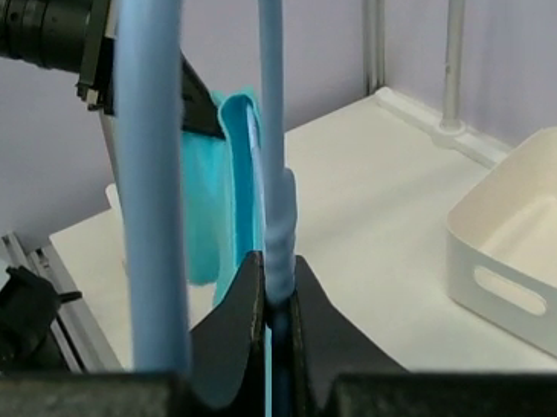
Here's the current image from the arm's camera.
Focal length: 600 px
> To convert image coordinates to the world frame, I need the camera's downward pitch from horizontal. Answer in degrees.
38 degrees.
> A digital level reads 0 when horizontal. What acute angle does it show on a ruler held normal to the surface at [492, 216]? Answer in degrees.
6 degrees.
